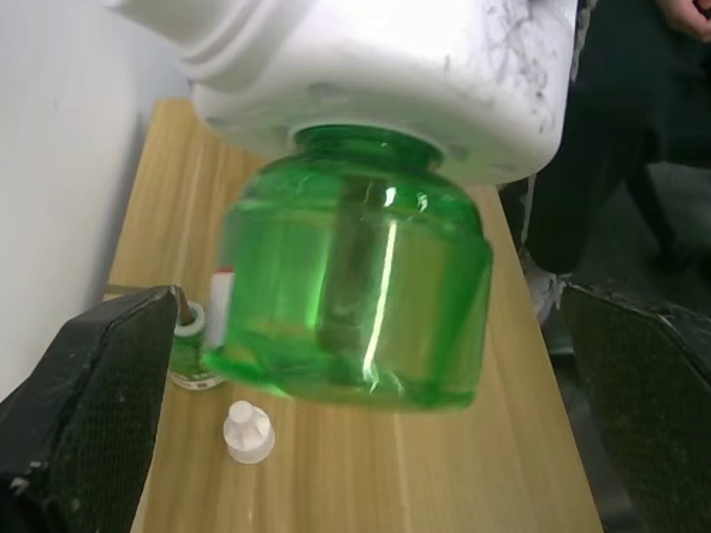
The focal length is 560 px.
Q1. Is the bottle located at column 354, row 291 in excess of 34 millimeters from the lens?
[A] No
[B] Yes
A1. [B]

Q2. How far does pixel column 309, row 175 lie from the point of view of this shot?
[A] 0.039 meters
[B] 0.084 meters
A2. [B]

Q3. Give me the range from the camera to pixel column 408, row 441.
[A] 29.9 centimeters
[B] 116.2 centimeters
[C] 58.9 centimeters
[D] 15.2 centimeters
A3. [A]

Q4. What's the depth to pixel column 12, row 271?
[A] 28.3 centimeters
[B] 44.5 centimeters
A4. [A]

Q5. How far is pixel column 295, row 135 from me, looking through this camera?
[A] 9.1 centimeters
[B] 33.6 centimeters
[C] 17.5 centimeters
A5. [A]

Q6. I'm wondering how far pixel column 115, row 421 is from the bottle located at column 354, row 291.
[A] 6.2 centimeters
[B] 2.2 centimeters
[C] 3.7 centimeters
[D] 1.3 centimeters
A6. [C]

